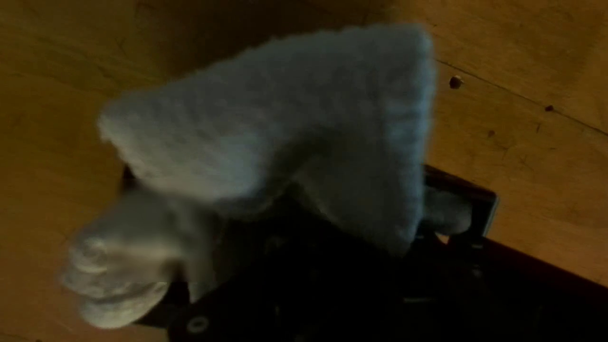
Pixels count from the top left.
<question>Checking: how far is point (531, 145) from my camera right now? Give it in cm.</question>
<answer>26.9 cm.</answer>
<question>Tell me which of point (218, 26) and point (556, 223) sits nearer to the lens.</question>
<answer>Point (218, 26).</answer>
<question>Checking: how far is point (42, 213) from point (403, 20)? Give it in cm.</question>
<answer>28.9 cm.</answer>
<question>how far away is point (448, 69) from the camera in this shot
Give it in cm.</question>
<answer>25.1 cm.</answer>
